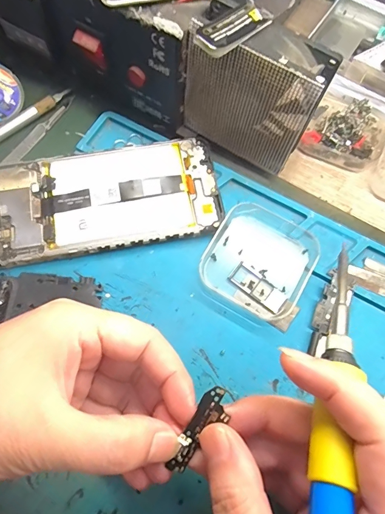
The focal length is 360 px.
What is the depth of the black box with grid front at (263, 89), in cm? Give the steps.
Edge pixels: (189, 31), (320, 101)
True span ≈ 9.4 cm
Span in the image = √((320 − 189)² + (101 − 31)²) = 149 px
Depth = focal length × true span ÷ span in the image = 360 × 9.4 ÷ 149 = 22.7 cm
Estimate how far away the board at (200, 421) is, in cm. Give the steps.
Edge pixels: (226, 390), (178, 472)
True span ≈ 4.2 cm
Span in the image = √((226 − 178)² + (472 − 390)²) = 95 px
Depth = focal length × true span ÷ span in the image = 360 × 4.2 ÷ 95 = 15.9 cm
